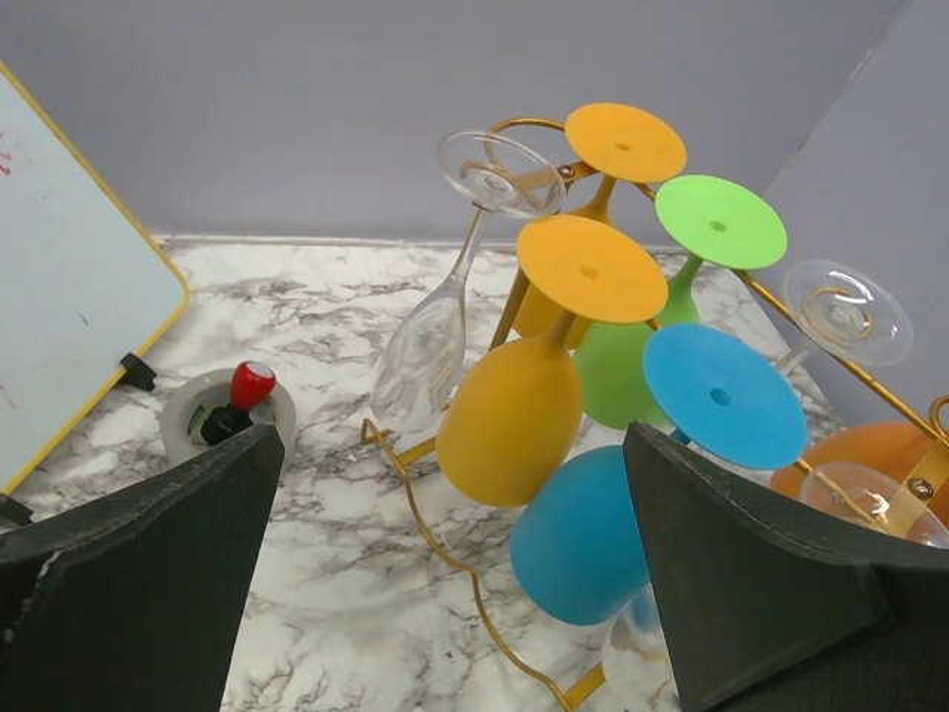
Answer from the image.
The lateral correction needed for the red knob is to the left.
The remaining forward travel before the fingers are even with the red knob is 22.1 centimetres.
